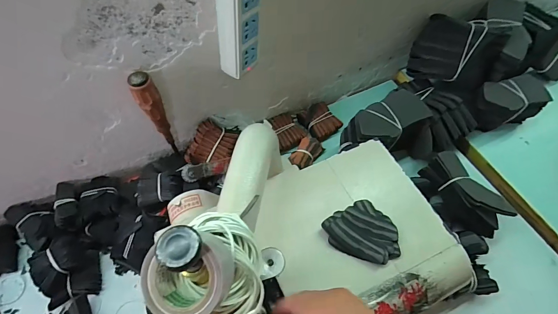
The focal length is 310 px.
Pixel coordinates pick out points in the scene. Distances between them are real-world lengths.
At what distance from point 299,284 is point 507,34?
55.6 cm

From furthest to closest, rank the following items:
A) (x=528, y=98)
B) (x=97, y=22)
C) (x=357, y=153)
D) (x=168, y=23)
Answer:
(x=528, y=98)
(x=357, y=153)
(x=168, y=23)
(x=97, y=22)

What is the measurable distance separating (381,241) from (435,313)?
198mm

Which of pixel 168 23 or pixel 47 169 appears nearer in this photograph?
pixel 168 23

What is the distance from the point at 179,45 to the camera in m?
0.411

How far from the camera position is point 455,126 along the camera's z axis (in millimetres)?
556

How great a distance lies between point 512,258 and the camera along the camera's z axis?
19.25 inches

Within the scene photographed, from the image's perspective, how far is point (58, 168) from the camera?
0.487m

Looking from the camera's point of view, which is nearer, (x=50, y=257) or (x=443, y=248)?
(x=443, y=248)

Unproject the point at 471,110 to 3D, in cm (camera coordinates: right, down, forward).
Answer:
(36.1, -8.8, 57.9)

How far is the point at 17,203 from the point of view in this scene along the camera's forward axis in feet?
1.655

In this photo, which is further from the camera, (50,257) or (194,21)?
(50,257)

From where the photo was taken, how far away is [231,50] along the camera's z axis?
15.72 inches

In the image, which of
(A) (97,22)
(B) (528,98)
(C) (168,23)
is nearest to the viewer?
(A) (97,22)

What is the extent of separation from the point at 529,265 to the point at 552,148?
0.240 meters

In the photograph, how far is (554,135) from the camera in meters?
0.584

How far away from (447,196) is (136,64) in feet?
1.702

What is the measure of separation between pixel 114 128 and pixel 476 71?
64.2cm

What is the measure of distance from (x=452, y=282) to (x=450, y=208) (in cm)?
17.8

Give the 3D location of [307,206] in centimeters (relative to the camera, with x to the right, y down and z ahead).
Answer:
(3.7, 6.5, 40.5)

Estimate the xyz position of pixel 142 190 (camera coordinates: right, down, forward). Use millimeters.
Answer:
(-230, 56, 520)

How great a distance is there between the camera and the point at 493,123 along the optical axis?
1.948 feet

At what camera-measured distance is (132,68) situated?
40.5 cm
